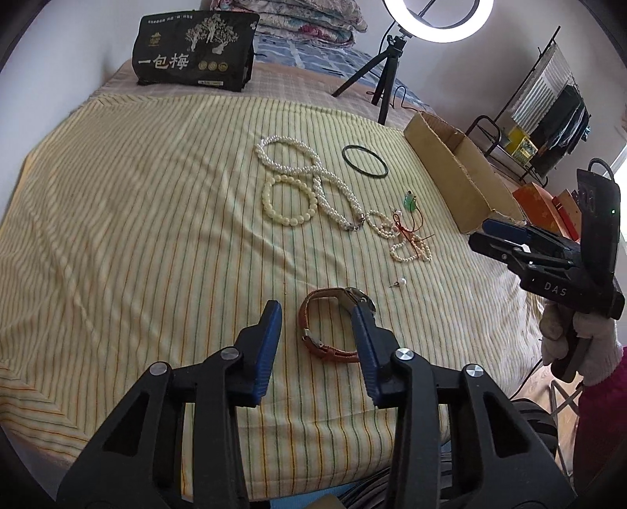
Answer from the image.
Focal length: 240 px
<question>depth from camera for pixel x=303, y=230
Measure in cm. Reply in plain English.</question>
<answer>The camera sees pixel x=303, y=230 at a depth of 22.3 cm.</answer>
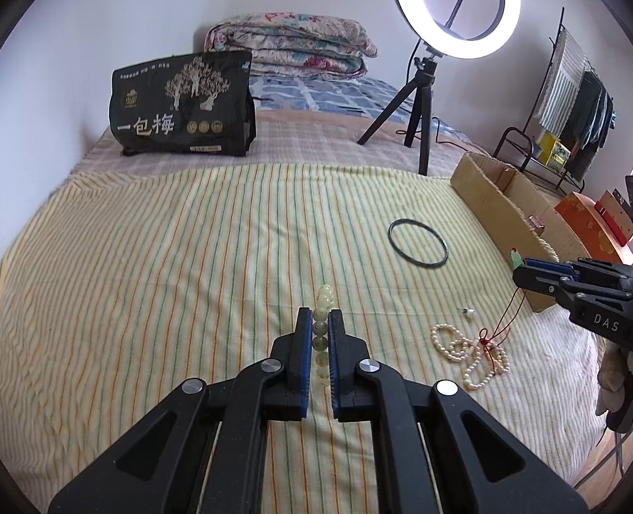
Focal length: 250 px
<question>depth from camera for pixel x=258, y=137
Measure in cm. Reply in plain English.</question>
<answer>The camera sees pixel x=258, y=137 at a depth of 37.1 cm.</answer>
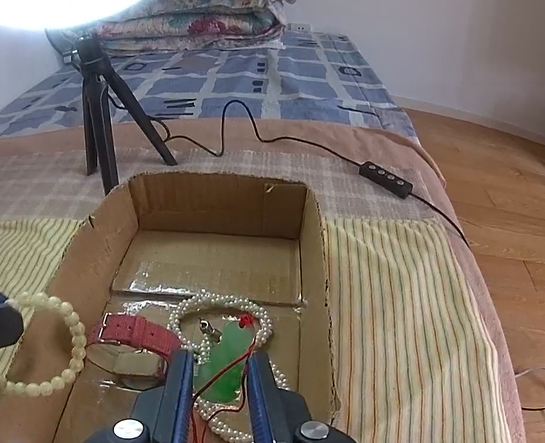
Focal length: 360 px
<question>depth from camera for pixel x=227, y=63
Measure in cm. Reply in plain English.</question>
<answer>The camera sees pixel x=227, y=63 at a depth of 90.9 cm.</answer>
